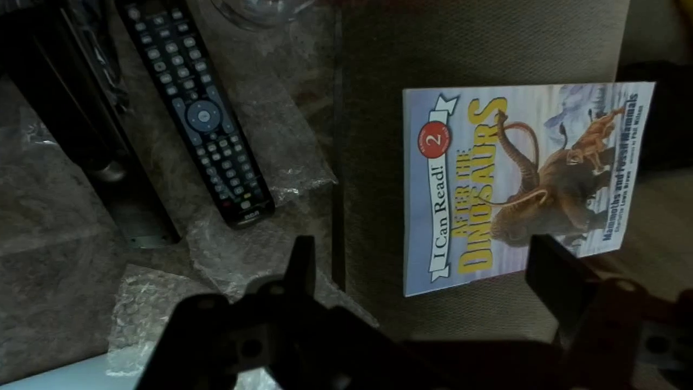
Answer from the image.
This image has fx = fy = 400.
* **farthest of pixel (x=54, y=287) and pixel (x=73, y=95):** pixel (x=54, y=287)
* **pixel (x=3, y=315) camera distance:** 340 mm
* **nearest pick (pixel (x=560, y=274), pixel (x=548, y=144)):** pixel (x=560, y=274)
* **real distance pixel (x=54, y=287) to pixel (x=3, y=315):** 44 mm
